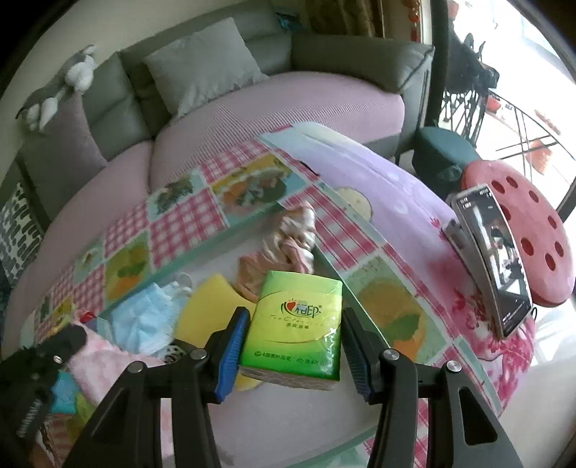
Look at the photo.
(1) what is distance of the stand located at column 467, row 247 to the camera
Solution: About 20.3 centimeters from the camera.
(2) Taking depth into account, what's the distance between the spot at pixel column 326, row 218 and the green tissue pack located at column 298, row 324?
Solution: Roughly 16.7 centimeters.
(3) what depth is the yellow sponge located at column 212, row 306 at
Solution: It's roughly 18.3 centimeters from the lens.
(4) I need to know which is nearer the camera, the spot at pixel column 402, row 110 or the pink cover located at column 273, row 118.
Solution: Going with the pink cover located at column 273, row 118.
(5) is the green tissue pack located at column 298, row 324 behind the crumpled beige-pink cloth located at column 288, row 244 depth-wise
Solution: No
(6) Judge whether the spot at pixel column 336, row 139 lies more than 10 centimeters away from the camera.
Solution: Yes
